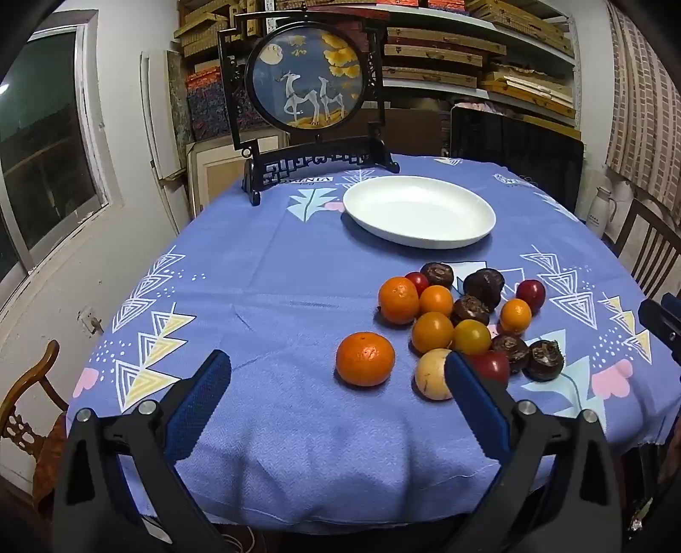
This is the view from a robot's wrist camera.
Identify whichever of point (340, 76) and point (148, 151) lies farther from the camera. point (148, 151)
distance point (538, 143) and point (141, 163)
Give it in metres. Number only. 2.220
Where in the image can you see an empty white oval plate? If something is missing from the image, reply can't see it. (419, 212)
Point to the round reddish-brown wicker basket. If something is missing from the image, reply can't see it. can't see it
